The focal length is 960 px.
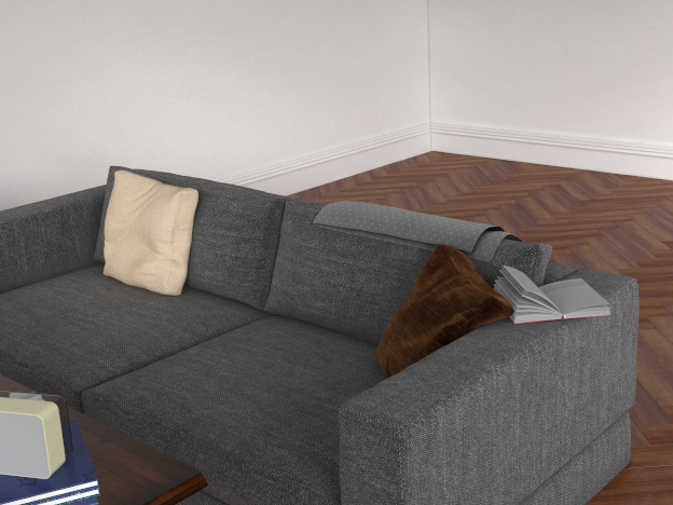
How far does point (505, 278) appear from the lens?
9.39 ft

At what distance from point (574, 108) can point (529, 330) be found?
482cm

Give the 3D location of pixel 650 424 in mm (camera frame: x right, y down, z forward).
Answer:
(1120, 612, 3428)

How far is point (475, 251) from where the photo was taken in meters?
3.03

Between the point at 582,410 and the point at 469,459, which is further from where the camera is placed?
the point at 582,410

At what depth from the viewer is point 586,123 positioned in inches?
279

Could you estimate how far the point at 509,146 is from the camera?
7.55 meters

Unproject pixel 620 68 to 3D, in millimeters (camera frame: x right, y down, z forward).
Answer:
(2030, -1314, 6781)

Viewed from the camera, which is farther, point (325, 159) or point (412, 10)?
point (412, 10)

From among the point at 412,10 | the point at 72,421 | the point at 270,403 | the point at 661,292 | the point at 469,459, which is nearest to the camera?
the point at 72,421

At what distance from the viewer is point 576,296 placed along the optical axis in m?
2.77

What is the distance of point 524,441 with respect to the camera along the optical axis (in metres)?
2.61

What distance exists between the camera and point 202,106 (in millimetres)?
6134

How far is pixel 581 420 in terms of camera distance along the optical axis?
286 cm

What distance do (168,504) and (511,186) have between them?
17.5ft

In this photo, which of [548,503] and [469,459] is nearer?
[469,459]

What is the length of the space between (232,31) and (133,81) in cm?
85

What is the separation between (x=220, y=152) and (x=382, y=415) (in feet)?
14.2

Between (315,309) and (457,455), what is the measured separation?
1.18 metres

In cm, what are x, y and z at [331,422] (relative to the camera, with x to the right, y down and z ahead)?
(-1, 48, 272)

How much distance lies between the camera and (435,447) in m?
2.27

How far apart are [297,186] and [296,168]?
0.43 ft

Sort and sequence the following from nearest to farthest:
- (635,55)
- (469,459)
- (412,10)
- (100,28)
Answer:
(469,459), (100,28), (635,55), (412,10)
